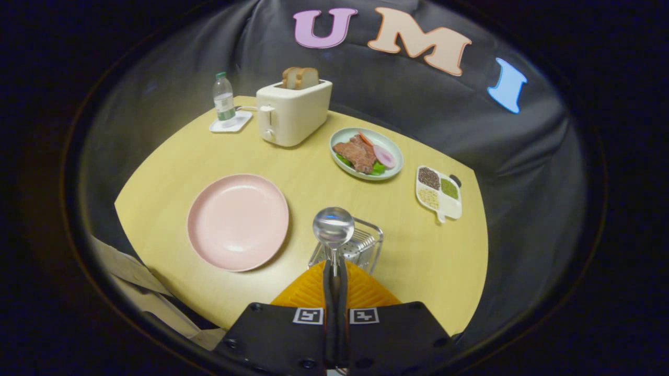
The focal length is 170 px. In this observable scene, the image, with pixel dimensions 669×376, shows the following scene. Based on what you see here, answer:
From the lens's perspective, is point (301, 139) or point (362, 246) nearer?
point (362, 246)

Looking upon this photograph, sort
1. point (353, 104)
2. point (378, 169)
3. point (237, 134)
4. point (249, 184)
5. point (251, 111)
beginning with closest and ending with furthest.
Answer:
point (249, 184) < point (378, 169) < point (237, 134) < point (251, 111) < point (353, 104)

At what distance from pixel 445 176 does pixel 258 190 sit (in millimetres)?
484

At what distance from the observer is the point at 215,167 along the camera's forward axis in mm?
344

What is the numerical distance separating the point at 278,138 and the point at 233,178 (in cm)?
15.6

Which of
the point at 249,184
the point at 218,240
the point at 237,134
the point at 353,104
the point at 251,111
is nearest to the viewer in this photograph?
the point at 218,240

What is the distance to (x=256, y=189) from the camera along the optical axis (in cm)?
31.8

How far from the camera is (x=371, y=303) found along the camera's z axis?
3.01 inches

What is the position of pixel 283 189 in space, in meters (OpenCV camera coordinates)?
(-0.113, -0.012, 0.342)

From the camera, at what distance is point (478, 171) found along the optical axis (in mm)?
566

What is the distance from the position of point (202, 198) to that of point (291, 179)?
0.201m

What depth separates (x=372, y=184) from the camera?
388mm

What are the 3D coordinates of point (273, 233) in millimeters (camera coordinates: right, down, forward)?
(-112, 76, 273)

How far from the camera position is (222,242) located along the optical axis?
24.6 cm

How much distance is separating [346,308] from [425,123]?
0.705 metres

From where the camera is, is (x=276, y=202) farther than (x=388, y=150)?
No

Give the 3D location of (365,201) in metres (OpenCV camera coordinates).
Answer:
(0.056, 0.016, 0.356)

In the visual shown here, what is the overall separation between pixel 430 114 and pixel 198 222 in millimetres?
792

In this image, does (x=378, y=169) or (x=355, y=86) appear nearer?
(x=378, y=169)

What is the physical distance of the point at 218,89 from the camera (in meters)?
0.299

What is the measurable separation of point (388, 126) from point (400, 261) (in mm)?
594

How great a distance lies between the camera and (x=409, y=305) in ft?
0.206

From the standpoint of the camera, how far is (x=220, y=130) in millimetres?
418
